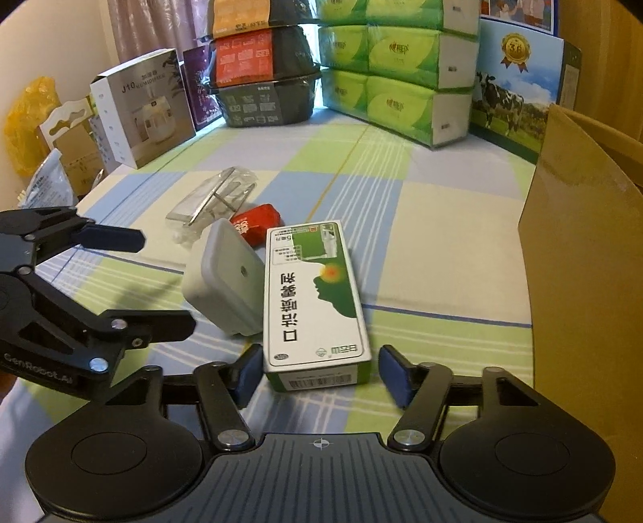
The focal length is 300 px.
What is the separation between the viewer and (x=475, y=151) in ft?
1.171

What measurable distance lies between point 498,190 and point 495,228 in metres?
0.076

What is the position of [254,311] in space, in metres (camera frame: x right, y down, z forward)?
(-0.040, 0.020, 0.181)

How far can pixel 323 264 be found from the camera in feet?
0.630

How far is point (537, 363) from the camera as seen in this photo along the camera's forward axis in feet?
0.492

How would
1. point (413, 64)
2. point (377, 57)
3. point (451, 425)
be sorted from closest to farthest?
point (451, 425) < point (413, 64) < point (377, 57)

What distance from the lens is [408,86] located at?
0.327 metres

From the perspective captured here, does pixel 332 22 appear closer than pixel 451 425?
No

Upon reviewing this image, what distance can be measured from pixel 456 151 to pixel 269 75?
299 millimetres

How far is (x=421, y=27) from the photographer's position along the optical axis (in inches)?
10.06

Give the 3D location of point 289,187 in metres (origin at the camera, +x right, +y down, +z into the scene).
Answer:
(-0.033, -0.098, 0.318)

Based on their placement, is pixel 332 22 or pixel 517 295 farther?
pixel 332 22

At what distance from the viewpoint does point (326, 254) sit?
19.8 cm

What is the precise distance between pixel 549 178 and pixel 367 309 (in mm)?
170

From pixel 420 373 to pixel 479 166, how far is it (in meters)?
0.333

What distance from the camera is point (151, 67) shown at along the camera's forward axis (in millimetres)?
341

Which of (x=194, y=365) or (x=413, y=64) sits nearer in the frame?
(x=194, y=365)

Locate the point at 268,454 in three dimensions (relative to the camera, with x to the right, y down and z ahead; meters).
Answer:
(-0.010, 0.035, 0.053)

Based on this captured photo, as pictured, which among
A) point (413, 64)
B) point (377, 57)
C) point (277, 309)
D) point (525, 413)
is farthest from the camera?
point (377, 57)

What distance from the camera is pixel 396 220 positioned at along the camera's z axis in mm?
265

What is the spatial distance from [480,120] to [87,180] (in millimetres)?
1256

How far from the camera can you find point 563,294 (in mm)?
132

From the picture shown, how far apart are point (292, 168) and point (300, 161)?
0.75 inches
